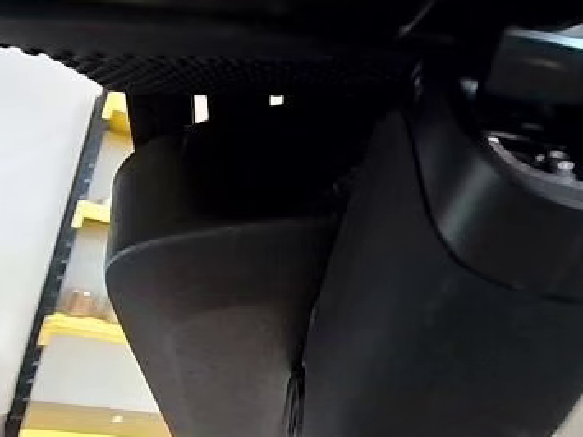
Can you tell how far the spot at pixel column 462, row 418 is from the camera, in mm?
77
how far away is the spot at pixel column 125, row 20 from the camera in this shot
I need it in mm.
63
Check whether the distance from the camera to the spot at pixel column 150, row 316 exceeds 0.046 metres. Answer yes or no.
Yes
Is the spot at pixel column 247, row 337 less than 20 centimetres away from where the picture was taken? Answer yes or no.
Yes
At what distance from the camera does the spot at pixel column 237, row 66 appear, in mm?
75
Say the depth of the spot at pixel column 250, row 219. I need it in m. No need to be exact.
0.10
